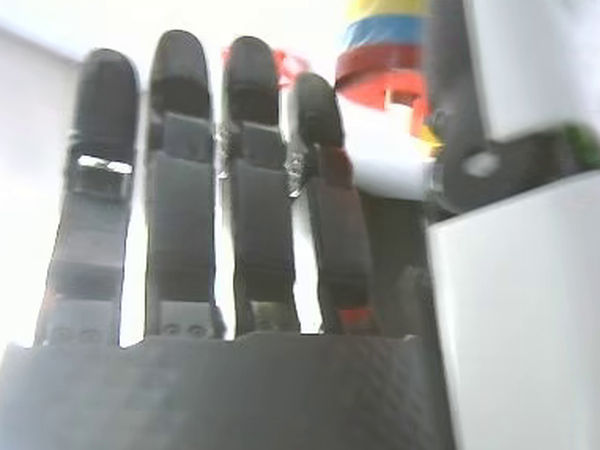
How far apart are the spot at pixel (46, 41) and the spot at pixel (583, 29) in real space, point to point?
32.0 centimetres
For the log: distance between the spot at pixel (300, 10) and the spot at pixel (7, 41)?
20.9 centimetres
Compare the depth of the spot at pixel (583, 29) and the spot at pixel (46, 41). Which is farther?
the spot at pixel (46, 41)
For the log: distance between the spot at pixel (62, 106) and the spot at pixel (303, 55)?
18.4 centimetres
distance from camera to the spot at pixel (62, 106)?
37.4 centimetres
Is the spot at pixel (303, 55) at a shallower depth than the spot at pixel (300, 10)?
no
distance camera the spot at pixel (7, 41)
34.6 centimetres
